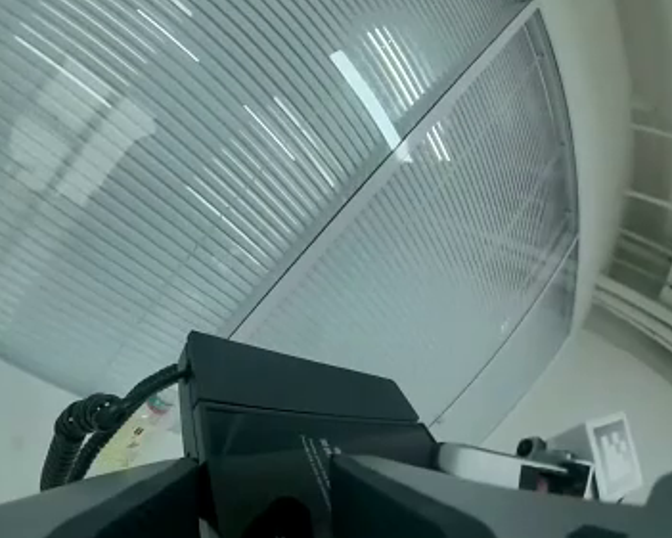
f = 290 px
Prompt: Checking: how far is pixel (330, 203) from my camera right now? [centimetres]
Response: About 59.7 centimetres.

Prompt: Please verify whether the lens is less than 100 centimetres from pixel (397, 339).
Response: yes

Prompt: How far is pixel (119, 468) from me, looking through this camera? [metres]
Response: 0.321 metres, roughly.

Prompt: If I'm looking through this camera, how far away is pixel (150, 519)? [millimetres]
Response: Pixel (150, 519) sits about 42 millimetres away.

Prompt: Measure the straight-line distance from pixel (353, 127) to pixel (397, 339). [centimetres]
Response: Estimated: 58.8 centimetres.

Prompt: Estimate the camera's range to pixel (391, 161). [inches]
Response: Looks like 25.1 inches.

